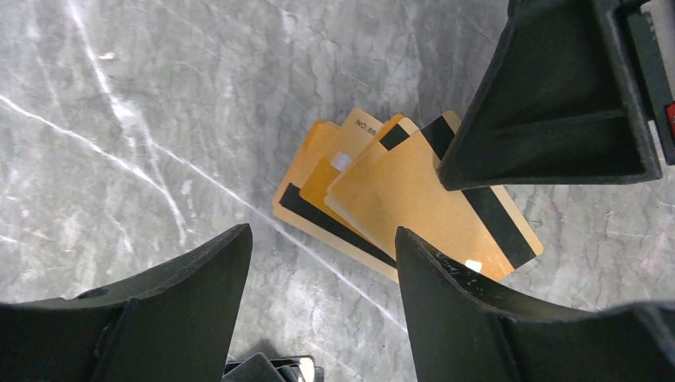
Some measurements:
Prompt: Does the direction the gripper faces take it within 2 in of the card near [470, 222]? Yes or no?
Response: no

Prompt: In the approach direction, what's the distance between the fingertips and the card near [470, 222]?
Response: Approx. 0.7 in.

